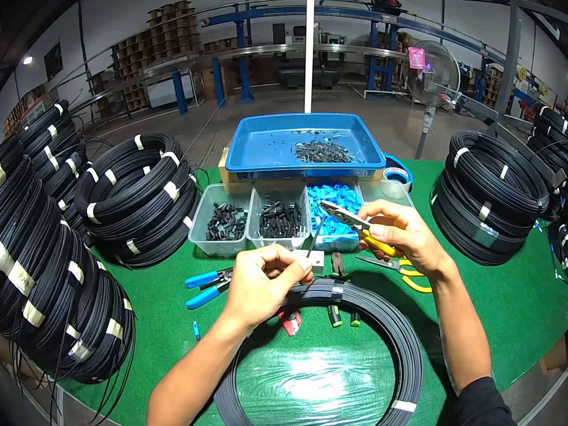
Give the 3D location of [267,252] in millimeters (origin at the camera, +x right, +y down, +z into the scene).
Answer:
(-20, 47, 269)

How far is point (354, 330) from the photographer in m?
0.342

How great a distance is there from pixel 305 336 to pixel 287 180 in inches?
13.37

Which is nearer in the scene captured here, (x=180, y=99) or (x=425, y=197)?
(x=425, y=197)

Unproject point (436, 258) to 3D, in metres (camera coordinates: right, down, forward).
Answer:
(0.181, 0.054, 0.226)

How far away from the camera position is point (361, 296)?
335 mm

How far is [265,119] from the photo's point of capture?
2.112 feet

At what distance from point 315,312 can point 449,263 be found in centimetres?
24.1

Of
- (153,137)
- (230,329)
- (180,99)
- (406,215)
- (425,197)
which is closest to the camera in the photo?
(230,329)

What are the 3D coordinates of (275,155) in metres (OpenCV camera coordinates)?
(-0.022, -0.143, 0.557)

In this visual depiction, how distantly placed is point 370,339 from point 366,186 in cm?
41.4

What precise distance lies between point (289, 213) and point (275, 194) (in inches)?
2.55

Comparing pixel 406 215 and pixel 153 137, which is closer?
pixel 406 215

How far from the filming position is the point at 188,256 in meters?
0.477

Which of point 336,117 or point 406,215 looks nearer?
point 406,215

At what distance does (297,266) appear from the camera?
0.257m

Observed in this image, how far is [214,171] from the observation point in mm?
685

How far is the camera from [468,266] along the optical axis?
38.7cm

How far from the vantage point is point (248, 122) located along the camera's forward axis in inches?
24.91

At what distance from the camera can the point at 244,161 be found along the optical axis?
1.774 feet

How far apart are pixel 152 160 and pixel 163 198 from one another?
0.234 meters

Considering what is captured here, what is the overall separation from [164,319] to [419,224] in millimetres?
457

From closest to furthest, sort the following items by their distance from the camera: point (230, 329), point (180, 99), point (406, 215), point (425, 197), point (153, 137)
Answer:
point (230, 329)
point (406, 215)
point (153, 137)
point (425, 197)
point (180, 99)
